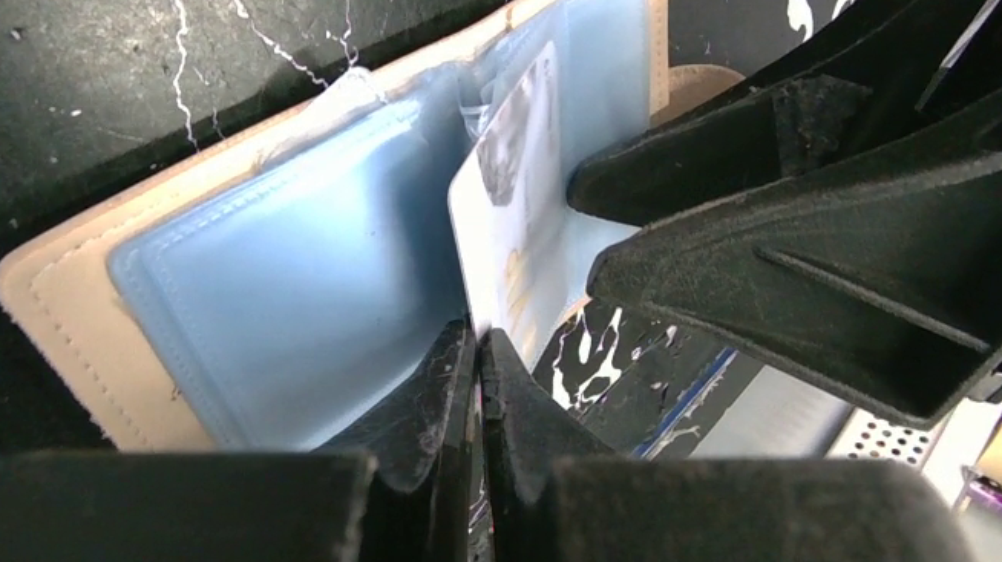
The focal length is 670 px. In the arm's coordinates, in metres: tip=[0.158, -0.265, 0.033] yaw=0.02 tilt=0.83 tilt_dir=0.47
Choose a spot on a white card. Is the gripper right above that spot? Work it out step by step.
White card: pixel (509, 242)
Where the gripper would land: (420, 299)
Offset right in the picture: about 0.013 m
Offset up in the picture: about 0.018 m
Picture right, in the arm's axes = (cos(yaw), sin(yaw)) = (cos(0.02), sin(0.02)) = (1.000, 0.020)
Picture up, in the arm's axes = (-sin(yaw), cos(yaw)) = (-0.020, 1.000)
Move = offset right * picture right + offset up * picture up = 0.013 * (1.000, 0.020) + 0.018 * (-0.020, 1.000) = (0.013, 0.018) m
New position = tip + move = (0.158, -0.265) + (0.013, 0.018) = (0.171, -0.247) m
Distance to move = sqrt(0.013^2 + 0.018^2) = 0.022 m
Lined up (within 0.02 m)? 0.022 >= 0.02, so no
